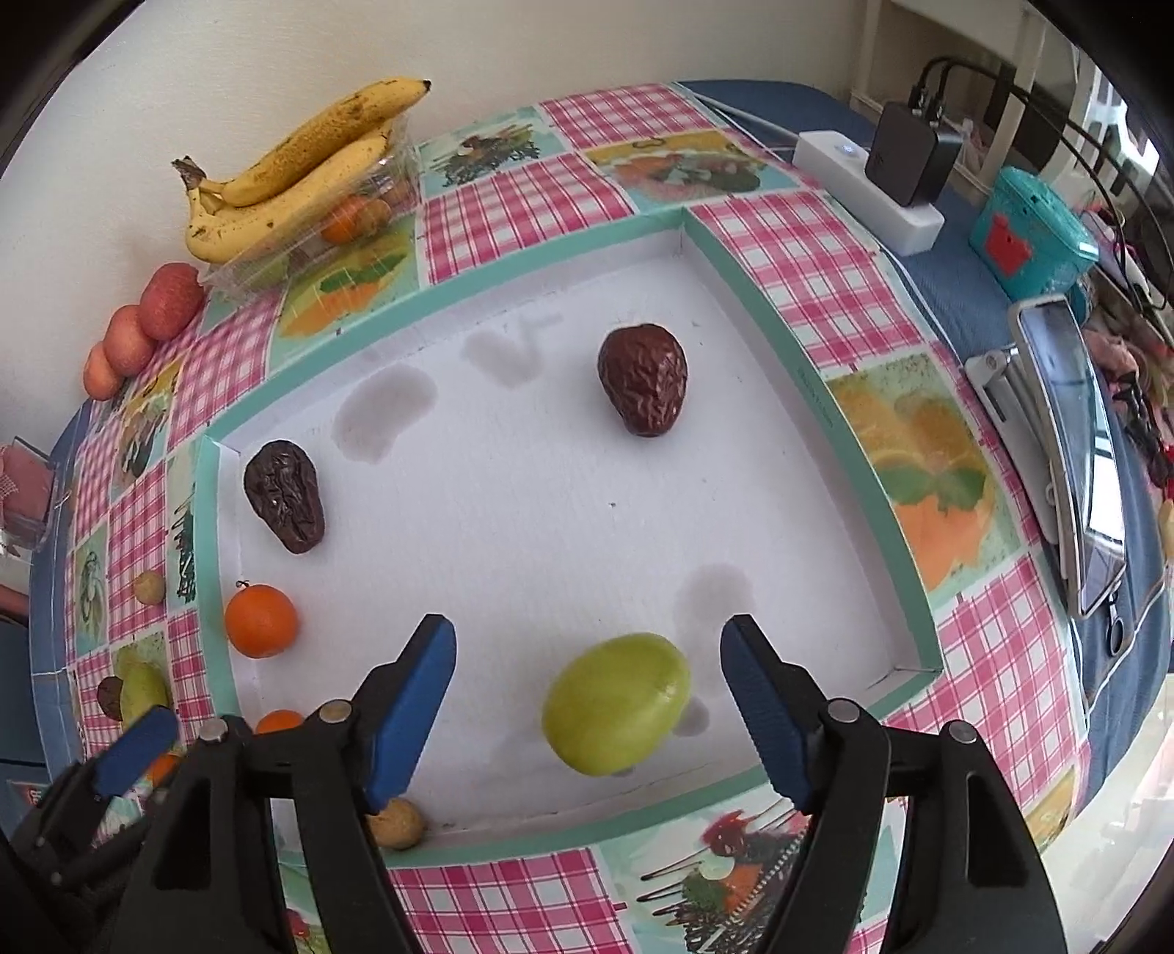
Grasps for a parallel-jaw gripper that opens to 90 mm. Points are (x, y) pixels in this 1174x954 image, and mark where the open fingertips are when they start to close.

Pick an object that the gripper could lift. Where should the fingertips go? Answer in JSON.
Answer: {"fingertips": [[577, 406], [711, 387]]}

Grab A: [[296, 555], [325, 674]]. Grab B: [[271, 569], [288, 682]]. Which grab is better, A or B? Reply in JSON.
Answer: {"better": "B", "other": "slips"}

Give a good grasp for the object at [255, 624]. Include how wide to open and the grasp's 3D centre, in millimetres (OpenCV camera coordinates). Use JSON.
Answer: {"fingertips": [[276, 681], [280, 566]], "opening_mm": 55, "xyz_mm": [-143, 55, 168]}

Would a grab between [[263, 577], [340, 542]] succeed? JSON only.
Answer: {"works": false, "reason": "slips"}

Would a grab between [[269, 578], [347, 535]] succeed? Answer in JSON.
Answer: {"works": false, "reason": "slips"}

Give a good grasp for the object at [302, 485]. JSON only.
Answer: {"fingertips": [[260, 526], [338, 477]]}

